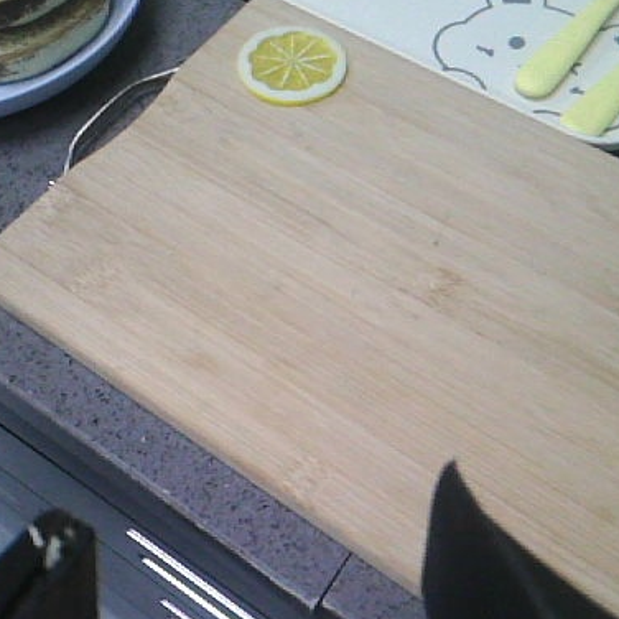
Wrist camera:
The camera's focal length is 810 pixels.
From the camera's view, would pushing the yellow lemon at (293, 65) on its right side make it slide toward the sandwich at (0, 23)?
yes
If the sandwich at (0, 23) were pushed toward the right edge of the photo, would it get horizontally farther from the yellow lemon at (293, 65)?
no
